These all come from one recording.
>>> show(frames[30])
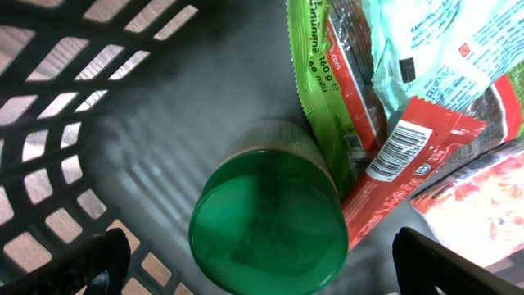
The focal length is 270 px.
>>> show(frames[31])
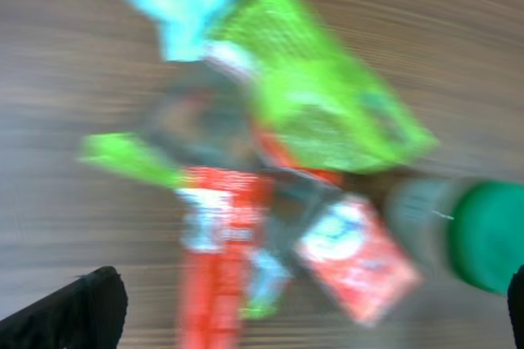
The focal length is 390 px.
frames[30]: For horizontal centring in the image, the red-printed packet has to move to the left.
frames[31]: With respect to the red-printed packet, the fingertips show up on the left side of the frame.
